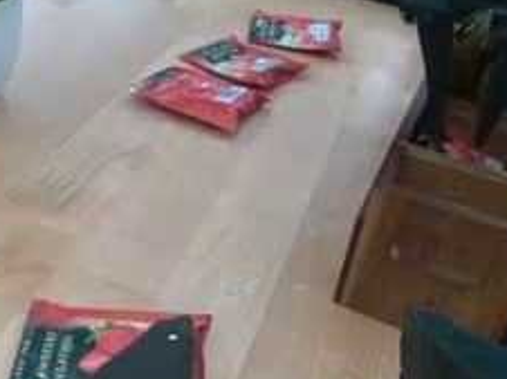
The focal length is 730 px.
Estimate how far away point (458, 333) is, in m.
0.095
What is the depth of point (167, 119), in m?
0.457
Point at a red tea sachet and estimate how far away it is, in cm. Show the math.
Position in the image: (297, 32)
Opposite edges: (249, 26), (340, 38)
Size in the image = sqrt((340 - 249)**2 + (38 - 26)**2) = 92 px
Physical size ~ 7.7 cm
Depth = focal length * physical size / size in the image = 730 * 7.7 / 92 = 61.1 cm
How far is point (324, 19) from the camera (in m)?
0.651
